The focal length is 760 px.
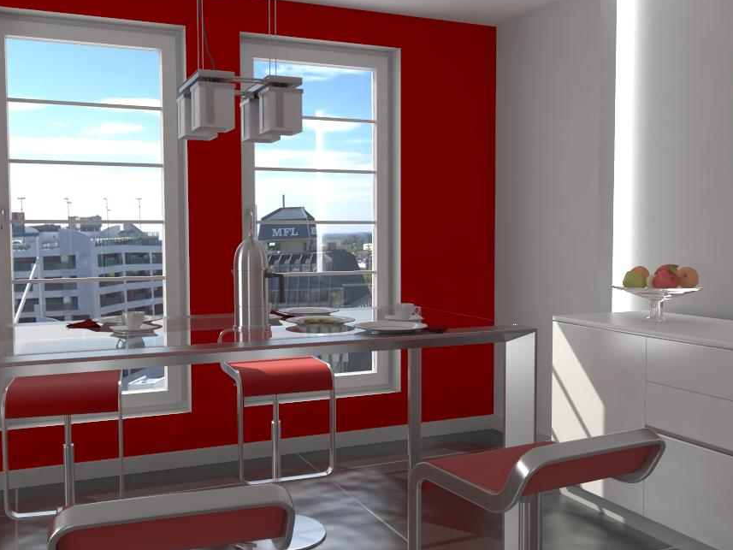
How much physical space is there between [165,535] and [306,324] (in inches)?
42.3

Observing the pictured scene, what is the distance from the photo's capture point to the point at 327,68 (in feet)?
14.9

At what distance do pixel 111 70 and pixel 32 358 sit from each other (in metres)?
2.72

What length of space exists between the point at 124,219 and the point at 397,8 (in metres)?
1.99

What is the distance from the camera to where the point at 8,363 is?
5.45 ft

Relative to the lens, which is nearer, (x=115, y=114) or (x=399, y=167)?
(x=115, y=114)

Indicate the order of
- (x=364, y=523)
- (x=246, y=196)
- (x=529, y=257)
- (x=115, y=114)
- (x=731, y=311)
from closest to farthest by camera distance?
(x=364, y=523)
(x=731, y=311)
(x=115, y=114)
(x=246, y=196)
(x=529, y=257)

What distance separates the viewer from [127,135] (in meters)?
4.08

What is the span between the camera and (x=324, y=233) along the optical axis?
4.59 meters

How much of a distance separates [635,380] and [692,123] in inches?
54.6

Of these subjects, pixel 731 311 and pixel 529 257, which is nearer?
pixel 731 311

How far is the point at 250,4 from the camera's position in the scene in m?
4.20

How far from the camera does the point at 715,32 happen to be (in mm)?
3637

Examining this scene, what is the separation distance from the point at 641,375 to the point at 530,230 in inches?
62.4

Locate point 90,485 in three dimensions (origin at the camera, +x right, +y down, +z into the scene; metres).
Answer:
(-1.41, 1.08, 3.85)

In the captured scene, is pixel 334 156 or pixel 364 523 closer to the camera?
pixel 364 523

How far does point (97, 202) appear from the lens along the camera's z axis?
4029mm

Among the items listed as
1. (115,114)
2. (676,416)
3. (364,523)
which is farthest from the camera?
(115,114)

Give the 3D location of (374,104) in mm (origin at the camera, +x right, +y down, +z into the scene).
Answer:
(47, -1050, 4685)

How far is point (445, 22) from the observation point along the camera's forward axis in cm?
472

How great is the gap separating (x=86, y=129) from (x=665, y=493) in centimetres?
328

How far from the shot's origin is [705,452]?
2912 millimetres

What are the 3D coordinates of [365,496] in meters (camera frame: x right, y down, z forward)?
(0.00, 1.08, 3.70)
